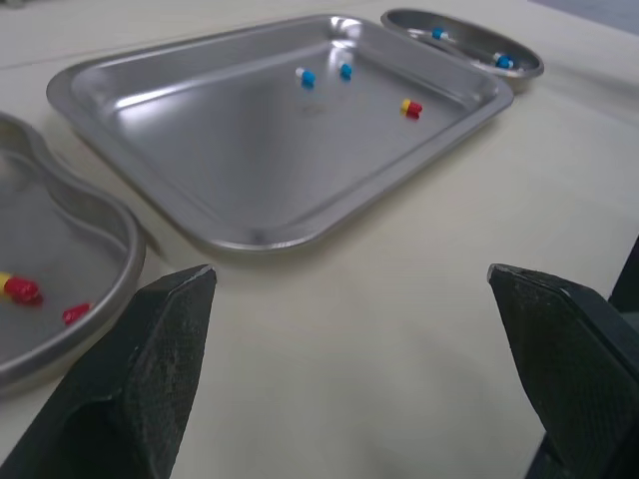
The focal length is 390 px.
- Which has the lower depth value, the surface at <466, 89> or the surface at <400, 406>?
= surface at <400, 406>
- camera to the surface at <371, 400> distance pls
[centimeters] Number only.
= 15
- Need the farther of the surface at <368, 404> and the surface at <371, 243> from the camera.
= surface at <371, 243>
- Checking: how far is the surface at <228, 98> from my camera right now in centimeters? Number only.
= 29
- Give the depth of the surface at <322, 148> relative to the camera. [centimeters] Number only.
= 27
